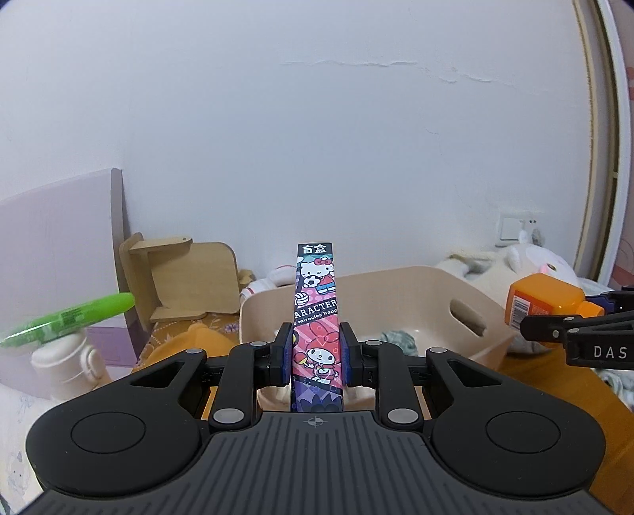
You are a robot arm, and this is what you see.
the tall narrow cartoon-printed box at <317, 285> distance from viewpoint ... 16 centimetres
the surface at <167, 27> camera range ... 37 centimetres
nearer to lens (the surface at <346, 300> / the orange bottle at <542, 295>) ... the orange bottle at <542, 295>
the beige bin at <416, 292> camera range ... 44 centimetres
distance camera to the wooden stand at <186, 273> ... 49 centimetres
